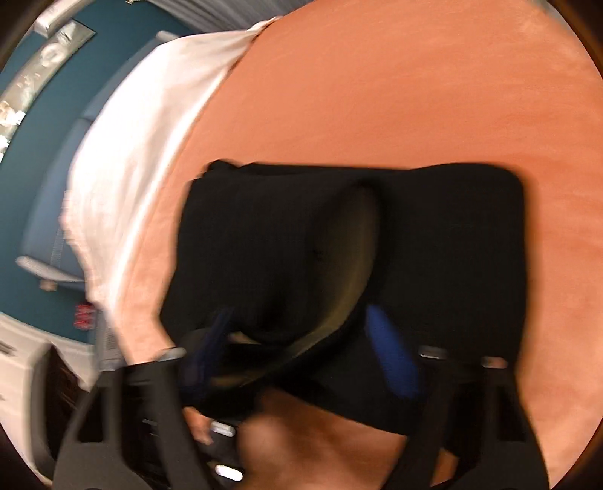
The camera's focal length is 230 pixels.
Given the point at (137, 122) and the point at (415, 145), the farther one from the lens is the point at (137, 122).
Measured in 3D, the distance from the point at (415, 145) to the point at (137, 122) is 853 millimeters.
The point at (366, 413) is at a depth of 108 millimeters.
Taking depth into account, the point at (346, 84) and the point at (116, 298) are 730 millimeters apart.
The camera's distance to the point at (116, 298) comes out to 504 millimeters.
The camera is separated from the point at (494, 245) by 99 millimeters.
